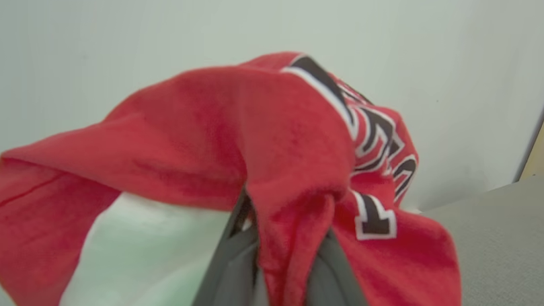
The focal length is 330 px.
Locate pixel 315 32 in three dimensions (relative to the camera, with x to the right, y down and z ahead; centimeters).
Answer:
(8.9, -24.5, 67.0)

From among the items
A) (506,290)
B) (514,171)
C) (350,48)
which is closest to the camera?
(506,290)

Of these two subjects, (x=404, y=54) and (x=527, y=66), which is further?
(x=527, y=66)

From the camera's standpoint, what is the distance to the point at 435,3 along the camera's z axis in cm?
82.5

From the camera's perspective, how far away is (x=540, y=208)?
0.727 meters

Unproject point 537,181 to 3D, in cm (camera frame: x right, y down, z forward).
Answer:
(73.5, 7.8, 88.6)

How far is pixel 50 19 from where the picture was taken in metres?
0.434

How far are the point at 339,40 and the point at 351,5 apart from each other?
7.4 centimetres

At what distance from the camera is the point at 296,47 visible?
25.86 inches

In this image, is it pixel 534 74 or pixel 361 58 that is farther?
pixel 534 74

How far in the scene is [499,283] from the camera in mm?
499

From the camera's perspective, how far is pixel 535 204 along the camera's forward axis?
2.446 feet

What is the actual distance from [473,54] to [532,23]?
1.182 feet

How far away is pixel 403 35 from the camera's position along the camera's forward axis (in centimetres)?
80.5

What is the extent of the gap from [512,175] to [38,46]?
5.994 ft

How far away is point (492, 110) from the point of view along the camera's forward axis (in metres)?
1.177

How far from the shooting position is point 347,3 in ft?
2.249

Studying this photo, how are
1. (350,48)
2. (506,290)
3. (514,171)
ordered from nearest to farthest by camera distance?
(506,290) → (350,48) → (514,171)

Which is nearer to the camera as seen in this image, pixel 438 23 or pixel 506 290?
pixel 506 290

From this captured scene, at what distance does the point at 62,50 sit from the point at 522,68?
143.3 centimetres

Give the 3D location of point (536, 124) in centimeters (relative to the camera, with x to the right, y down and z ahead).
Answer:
(119.7, -12.9, 145.7)

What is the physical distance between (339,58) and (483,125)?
77.5cm

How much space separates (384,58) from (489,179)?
94.6 centimetres
